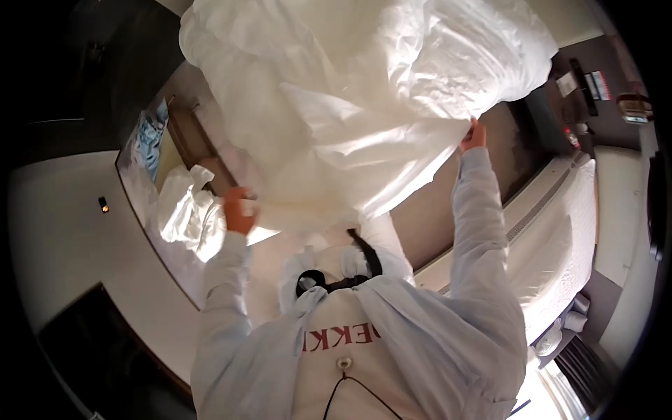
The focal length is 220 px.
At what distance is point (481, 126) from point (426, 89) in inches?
12.13

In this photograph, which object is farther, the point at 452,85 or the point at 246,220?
the point at 452,85

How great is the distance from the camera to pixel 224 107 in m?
0.69

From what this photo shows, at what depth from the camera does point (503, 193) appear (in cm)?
121.3

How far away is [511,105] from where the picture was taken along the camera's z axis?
1.18 m

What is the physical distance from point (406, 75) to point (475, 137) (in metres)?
0.35

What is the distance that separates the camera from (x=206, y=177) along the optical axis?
99.9 cm

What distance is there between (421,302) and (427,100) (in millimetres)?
651

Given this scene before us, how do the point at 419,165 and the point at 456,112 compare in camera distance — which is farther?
the point at 456,112

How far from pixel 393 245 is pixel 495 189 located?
0.38 m

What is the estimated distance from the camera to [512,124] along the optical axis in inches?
45.76

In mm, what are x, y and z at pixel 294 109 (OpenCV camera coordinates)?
(-114, -257, 525)

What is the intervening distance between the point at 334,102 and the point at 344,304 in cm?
42.5

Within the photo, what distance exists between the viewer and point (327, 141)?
20.90 inches

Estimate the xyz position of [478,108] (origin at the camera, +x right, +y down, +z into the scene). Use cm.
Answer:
(56.5, -39.0, 65.5)

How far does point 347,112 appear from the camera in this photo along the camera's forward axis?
482mm

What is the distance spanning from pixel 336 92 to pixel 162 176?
3.760ft

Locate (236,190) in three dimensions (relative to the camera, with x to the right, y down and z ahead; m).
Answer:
(-0.268, -0.040, 0.523)

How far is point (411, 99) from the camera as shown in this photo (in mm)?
625

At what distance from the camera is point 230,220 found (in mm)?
463
